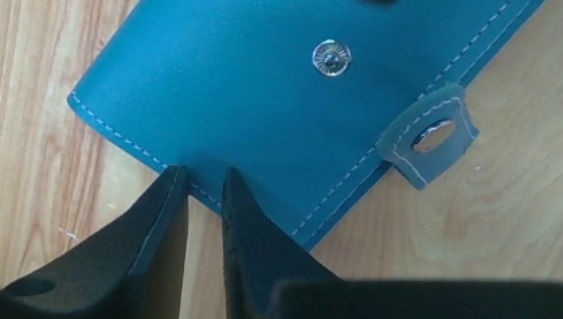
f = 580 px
Could you estimate how far the surface at (x=79, y=85) is from the camera? -> 14.2 centimetres
Which is the more distant of the surface at (x=94, y=302) and the snap seen at (x=328, y=58)? -> the snap seen at (x=328, y=58)
camera to the surface at (x=402, y=15) distance pls -> 13.1 centimetres
does the camera sit more than 30 centimetres from the surface at (x=215, y=197)
(Y/N) -> N
How far away from the viewer does the surface at (x=562, y=221) sit? -> 17.0 centimetres
